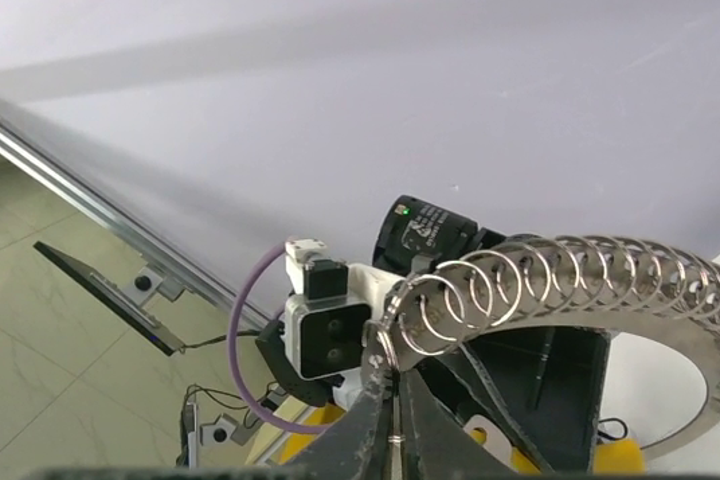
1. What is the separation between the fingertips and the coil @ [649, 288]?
80 mm
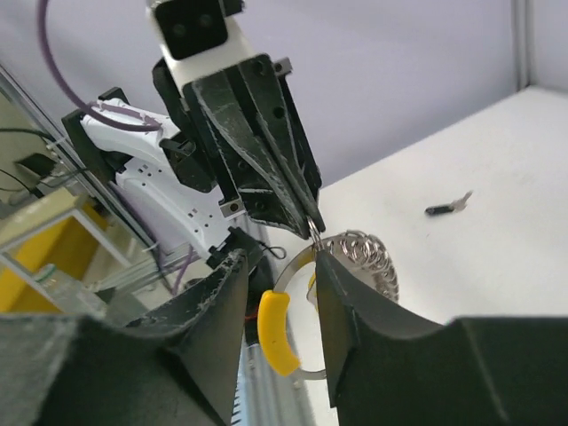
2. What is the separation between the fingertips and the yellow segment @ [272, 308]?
66 mm
